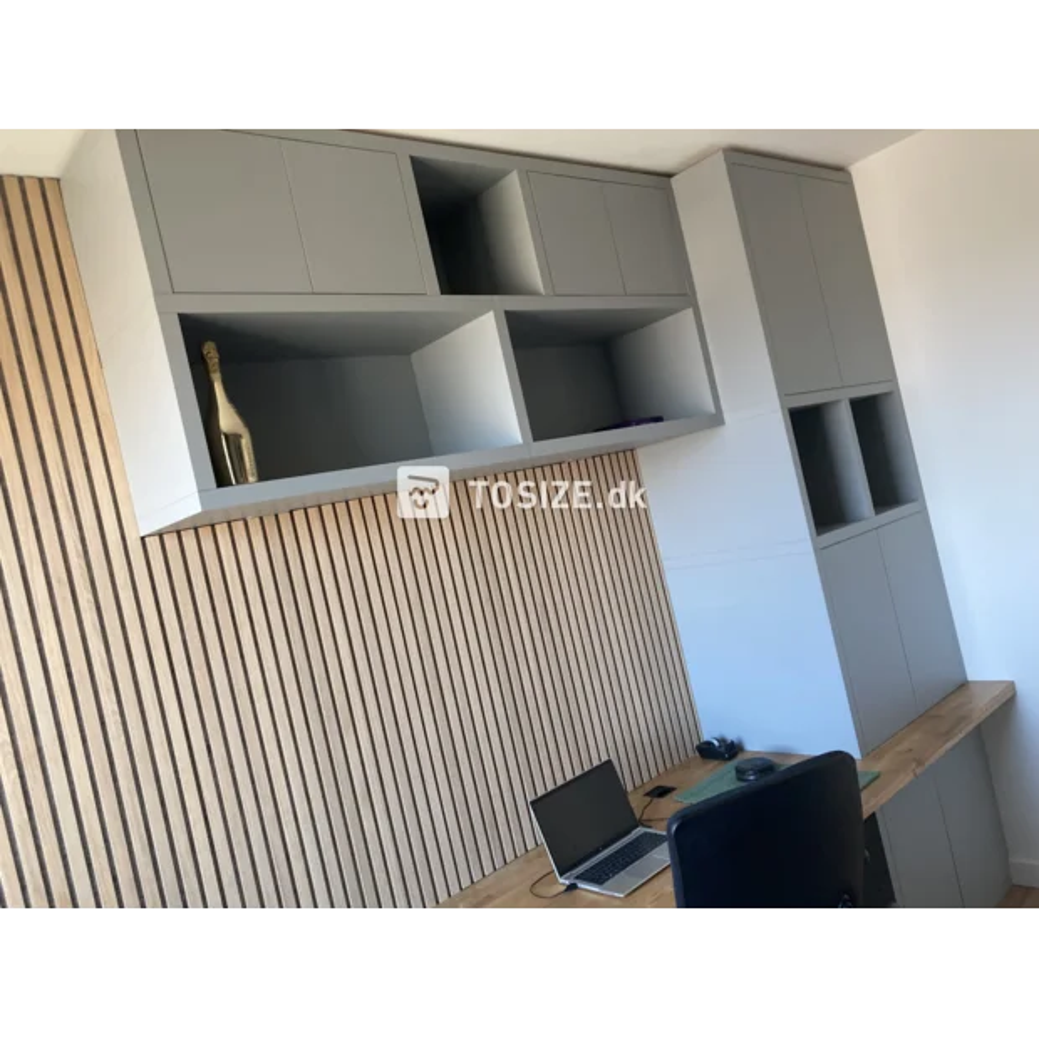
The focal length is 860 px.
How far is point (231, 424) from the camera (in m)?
1.986
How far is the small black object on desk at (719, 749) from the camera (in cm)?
312.9
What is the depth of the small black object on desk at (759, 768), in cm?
282.4
